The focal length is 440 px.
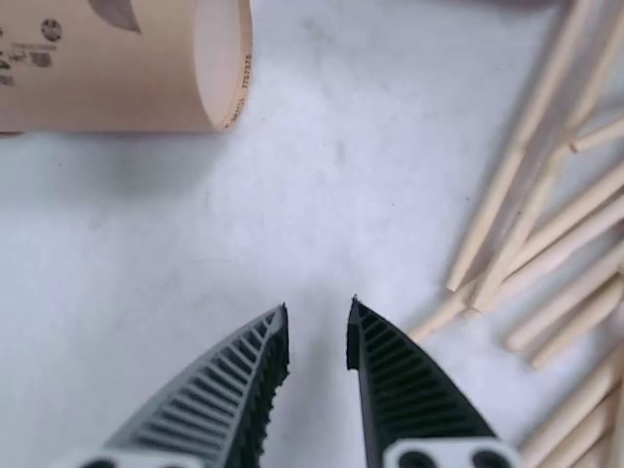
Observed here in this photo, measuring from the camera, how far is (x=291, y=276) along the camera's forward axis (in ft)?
0.52

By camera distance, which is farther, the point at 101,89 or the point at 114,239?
the point at 114,239

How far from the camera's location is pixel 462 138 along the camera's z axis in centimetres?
14.9

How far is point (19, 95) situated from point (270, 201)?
0.08 m

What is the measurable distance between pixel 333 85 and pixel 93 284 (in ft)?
0.40

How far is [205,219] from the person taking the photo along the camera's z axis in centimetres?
16.7

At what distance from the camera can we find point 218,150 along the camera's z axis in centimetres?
17.0

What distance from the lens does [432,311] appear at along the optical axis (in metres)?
0.14

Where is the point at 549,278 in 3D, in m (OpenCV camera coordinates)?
(0.073, 0.014, 0.137)

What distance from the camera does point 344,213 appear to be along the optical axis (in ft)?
0.51

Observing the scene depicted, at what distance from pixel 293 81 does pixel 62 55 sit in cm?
7.9

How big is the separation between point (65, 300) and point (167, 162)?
68 millimetres

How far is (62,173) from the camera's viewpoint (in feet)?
0.61

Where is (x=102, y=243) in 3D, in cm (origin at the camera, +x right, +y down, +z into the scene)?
(-8.4, 0.4, 17.6)

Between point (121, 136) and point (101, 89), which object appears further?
point (121, 136)

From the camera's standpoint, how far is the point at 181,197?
17.3 centimetres

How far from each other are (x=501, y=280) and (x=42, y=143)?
19.1 centimetres

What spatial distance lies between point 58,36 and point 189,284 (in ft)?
0.29

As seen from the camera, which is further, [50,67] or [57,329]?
[57,329]

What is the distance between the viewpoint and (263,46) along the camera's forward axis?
173 mm

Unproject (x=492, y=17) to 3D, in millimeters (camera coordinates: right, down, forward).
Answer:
(62, -75, 153)
